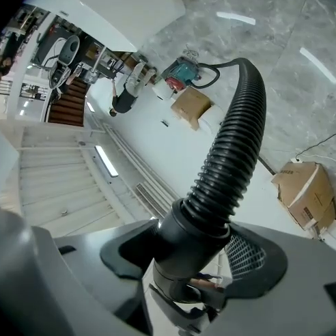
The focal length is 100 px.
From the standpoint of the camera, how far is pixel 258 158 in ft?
6.675

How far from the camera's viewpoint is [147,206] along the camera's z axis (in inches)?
105.00

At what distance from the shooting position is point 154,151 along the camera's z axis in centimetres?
343.5

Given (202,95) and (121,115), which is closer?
(202,95)

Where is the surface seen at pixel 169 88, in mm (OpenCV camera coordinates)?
(-54, -2318, 2661)

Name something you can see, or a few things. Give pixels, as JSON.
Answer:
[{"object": "hose", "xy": [232, 138]}]

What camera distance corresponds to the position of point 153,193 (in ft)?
9.438

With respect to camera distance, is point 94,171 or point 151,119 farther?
point 151,119

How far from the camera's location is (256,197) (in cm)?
207.9

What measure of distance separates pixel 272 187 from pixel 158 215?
2.865 m

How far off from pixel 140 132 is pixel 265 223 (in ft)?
15.457

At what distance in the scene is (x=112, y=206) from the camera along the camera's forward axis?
206.4 cm

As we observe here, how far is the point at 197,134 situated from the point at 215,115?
3.157ft

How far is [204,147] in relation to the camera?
2.692 m

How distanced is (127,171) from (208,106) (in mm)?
2938

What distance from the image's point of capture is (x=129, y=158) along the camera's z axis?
3326 mm

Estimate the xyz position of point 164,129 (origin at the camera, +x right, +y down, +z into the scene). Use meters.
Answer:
(-0.140, -1.197, 3.211)

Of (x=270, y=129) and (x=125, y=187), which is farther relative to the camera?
(x=125, y=187)
